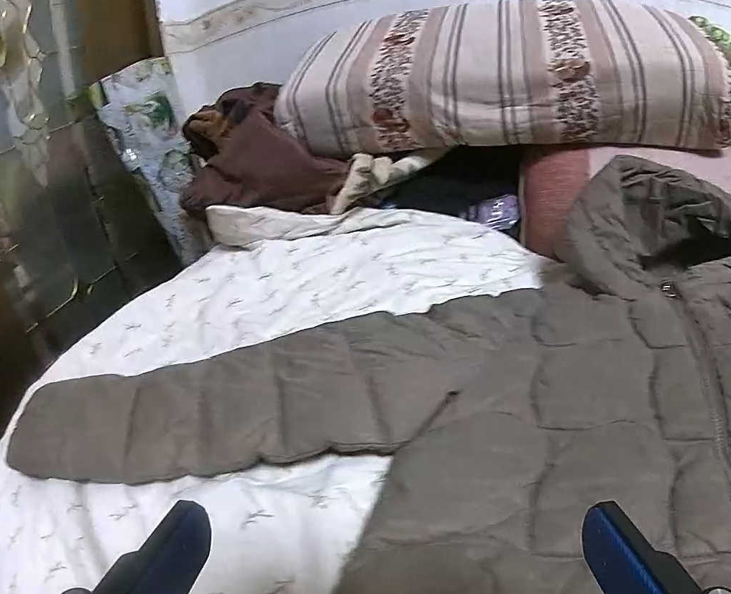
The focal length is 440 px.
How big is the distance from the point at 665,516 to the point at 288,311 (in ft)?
1.51

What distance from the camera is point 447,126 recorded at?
2.120 ft

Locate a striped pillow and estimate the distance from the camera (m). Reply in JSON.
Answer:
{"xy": [509, 76], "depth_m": 0.578}

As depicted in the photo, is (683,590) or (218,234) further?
(218,234)

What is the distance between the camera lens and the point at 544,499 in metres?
0.23

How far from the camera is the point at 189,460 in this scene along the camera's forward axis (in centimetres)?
30.7

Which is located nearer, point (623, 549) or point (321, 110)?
point (623, 549)

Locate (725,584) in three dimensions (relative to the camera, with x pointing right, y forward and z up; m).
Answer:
(0.201, 0.144, -0.149)

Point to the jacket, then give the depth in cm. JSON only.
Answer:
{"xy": [617, 442], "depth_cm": 25.2}

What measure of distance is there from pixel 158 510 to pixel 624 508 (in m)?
0.33

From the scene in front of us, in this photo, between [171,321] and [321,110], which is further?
[321,110]

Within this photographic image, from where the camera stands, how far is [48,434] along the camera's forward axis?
1.067ft

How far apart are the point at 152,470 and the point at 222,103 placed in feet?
2.71

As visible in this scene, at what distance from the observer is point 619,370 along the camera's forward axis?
30.8cm

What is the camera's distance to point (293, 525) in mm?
261

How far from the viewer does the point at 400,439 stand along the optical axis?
0.963 feet

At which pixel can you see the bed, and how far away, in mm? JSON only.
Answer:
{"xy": [286, 299], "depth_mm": 579}

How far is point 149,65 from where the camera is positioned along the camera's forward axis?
2.798ft

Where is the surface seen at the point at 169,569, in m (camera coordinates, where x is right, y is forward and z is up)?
(-0.044, 0.076, -0.057)

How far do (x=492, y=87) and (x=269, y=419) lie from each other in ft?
1.81
